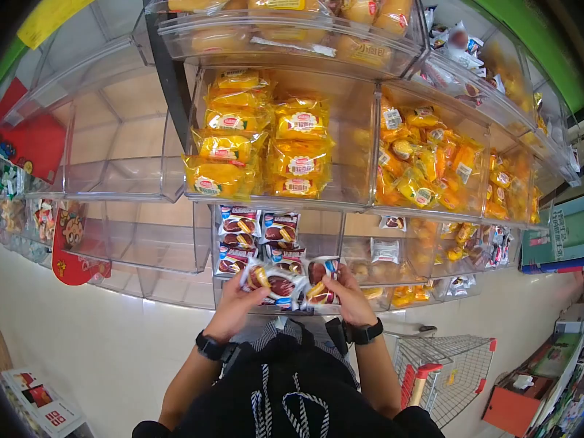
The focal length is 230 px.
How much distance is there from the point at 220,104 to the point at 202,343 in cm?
37.5

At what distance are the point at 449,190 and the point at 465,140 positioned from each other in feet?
0.422

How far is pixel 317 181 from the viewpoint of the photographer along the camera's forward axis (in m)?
0.385

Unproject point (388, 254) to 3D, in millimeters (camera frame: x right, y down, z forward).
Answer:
(300, 109, 648)

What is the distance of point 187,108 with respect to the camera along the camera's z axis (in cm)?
29.4

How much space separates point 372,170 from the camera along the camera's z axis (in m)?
0.342

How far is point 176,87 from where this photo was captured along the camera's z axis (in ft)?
0.822

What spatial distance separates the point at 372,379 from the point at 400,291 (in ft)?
1.952

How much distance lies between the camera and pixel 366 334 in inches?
13.13

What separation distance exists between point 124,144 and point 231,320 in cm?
53.3

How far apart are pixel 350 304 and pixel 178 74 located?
45.7 centimetres

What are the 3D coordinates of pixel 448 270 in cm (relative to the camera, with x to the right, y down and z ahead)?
(64.7, 21.4, 75.2)

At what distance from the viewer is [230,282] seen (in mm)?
347

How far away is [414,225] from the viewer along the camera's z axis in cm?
68.8

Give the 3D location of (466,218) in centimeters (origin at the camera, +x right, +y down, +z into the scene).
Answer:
(37.7, -0.4, 38.0)

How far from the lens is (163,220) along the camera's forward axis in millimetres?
659

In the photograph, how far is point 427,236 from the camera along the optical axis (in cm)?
67.4
